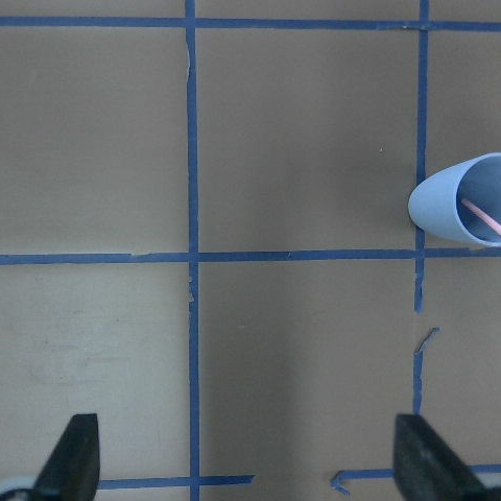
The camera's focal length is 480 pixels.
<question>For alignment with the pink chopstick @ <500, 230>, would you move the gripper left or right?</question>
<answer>right</answer>
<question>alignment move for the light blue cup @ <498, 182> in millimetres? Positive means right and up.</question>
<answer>(+258, +89)</answer>
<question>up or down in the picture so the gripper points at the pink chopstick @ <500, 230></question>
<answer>up</answer>
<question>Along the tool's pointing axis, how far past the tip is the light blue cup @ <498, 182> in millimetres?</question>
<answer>304</answer>
